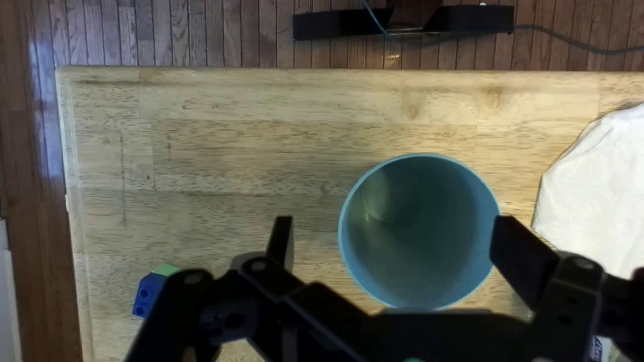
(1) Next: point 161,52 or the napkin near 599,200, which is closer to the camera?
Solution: napkin near 599,200
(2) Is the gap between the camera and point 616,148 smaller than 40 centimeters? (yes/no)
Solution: Yes
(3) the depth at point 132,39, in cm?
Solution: 121.3
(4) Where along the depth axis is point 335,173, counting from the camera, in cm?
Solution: 32.5
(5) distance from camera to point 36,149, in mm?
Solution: 1294
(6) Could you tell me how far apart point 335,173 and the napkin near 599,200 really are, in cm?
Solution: 22.7
